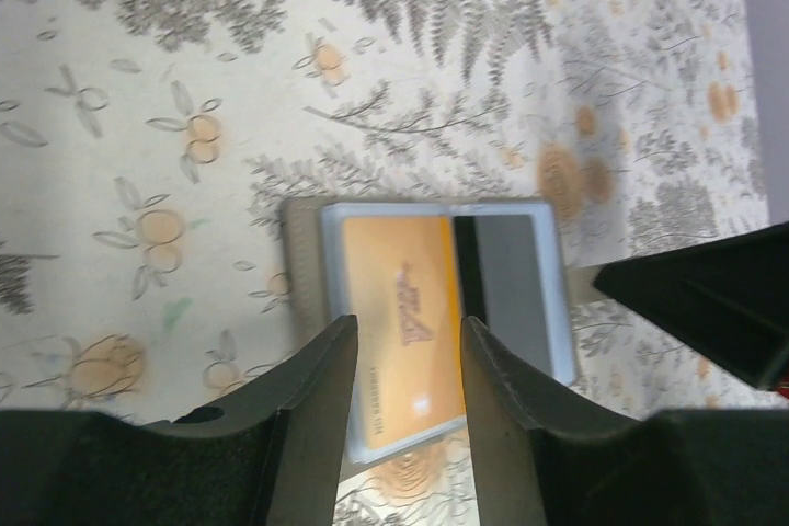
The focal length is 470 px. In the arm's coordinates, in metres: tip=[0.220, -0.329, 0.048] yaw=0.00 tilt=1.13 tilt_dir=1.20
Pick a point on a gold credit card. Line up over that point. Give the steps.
Gold credit card: at (402, 285)
Spot straight below the gripper: (344, 327)
Error right in the image ~ 0.019 m
Error up in the image ~ 0.017 m
Image right, in the arm's axes = (cos(yaw), sin(yaw)) = (cos(0.00), sin(0.00)) = (1.000, 0.000)
Image up, in the arm's axes = (-sin(yaw), cos(yaw)) = (0.000, 1.000)
Move = error right * image right + error up * image up = 0.019 * (1.000, 0.000) + 0.017 * (0.000, 1.000) = (0.019, 0.017) m
Goal = tip + move = (0.220, -0.329) + (0.019, 0.017) = (0.239, -0.312) m
Distance to move = sqrt(0.019**2 + 0.017**2) = 0.025 m
Lined up to begin with (within 0.02 m)? 0.025 >= 0.02, so no
